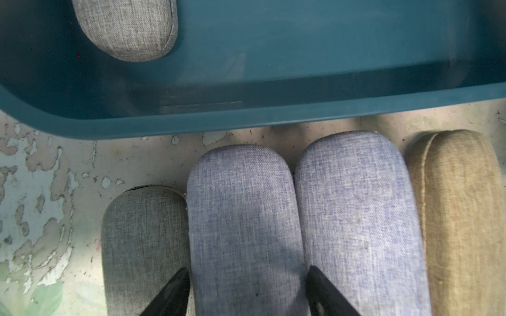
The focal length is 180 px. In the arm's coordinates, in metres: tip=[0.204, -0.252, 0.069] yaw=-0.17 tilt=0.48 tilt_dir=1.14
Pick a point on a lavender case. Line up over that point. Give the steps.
Lavender case: at (244, 219)
Going straight down, the gripper lands at: (248, 267)
Gap right in the image ≈ -0.002 m
Gap up in the image ≈ 0.026 m
Image right, in the arm's axes = (cos(yaw), sin(yaw)) = (cos(-0.17), sin(-0.17)) = (0.986, -0.169)
Image up, in the arm's axes = (-sin(yaw), cos(yaw)) = (0.169, 0.986)
Move = gap right × image right + gap up × image up = -0.002 × (0.986, -0.169) + 0.026 × (0.169, 0.986) = (0.002, 0.026) m
Target = tip + move = (0.204, -0.252) + (0.002, 0.026) = (0.206, -0.226) m
Length of the move = √(0.002² + 0.026²) = 0.026 m
Already lined up (within 0.02 m)? 0.026 ≥ 0.02, so no
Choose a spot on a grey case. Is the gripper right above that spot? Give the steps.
Grey case: at (145, 232)
Going straight down, the gripper lands at: (248, 267)
Gap right in the image ≈ -0.063 m
Gap up in the image ≈ 0.012 m
Image right, in the arm's axes = (cos(yaw), sin(yaw)) = (cos(-0.17), sin(-0.17)) = (0.986, -0.169)
Image up, in the arm's axes = (-sin(yaw), cos(yaw)) = (0.169, 0.986)
Move = gap right × image right + gap up × image up = -0.063 × (0.986, -0.169) + 0.012 × (0.169, 0.986) = (-0.060, 0.022) m
Target = tip + move = (0.204, -0.252) + (-0.060, 0.022) = (0.144, -0.230) m
Length of the move = √((-0.060)² + 0.022²) = 0.064 m
Lined up (within 0.02 m)? 0.064 ≥ 0.02, so no
